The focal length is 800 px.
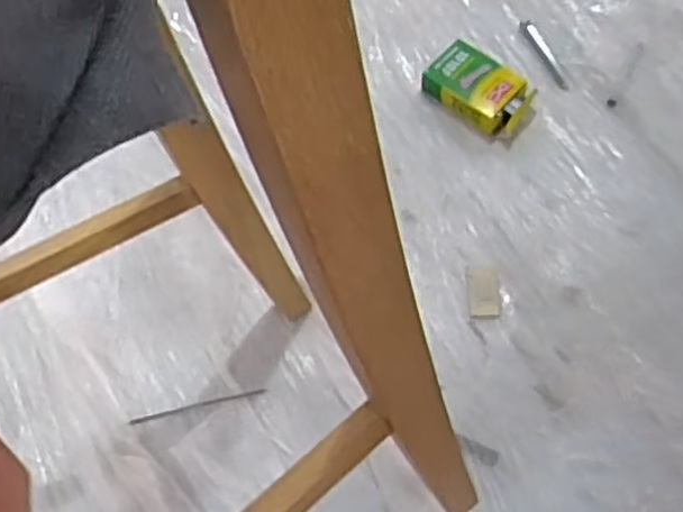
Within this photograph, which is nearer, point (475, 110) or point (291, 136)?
point (291, 136)

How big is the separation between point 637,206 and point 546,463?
1.109ft

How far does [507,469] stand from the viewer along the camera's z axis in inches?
30.74

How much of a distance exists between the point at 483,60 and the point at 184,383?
21.56 inches

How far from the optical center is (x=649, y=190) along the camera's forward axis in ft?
3.10

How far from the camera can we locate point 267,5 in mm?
265

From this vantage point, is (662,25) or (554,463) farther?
(662,25)

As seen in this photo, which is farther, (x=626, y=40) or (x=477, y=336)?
(x=626, y=40)

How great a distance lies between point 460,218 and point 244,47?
69.6 centimetres

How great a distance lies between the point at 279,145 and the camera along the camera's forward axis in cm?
30.5

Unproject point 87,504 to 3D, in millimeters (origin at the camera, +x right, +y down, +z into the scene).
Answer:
(-247, 242, 786)

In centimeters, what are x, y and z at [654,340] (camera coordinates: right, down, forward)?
(33.4, 9.1, 84.0)

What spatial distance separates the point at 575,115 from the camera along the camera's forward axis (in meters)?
1.00

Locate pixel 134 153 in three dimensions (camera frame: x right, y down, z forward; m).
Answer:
(-0.253, -0.125, 0.986)

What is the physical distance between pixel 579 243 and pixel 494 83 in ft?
0.78

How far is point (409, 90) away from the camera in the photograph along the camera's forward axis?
3.443 ft

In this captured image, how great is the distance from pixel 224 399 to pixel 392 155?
1.245 feet

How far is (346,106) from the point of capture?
1.028 feet

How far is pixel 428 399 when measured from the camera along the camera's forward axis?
52.1 centimetres

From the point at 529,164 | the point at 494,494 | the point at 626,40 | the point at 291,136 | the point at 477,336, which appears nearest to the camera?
the point at 291,136

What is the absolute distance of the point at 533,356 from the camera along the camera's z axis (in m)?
0.84

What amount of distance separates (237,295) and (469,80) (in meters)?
0.40

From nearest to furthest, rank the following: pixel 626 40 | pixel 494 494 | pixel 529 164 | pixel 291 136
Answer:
pixel 291 136, pixel 494 494, pixel 529 164, pixel 626 40
